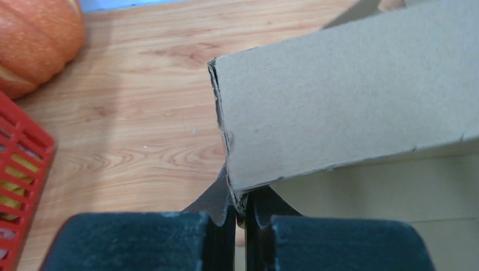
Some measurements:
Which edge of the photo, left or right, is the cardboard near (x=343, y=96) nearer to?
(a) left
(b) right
b

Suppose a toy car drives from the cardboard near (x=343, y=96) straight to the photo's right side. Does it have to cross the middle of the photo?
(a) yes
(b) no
b

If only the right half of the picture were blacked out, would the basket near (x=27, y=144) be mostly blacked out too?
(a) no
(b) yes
a

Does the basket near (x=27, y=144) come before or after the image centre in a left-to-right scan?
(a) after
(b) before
b

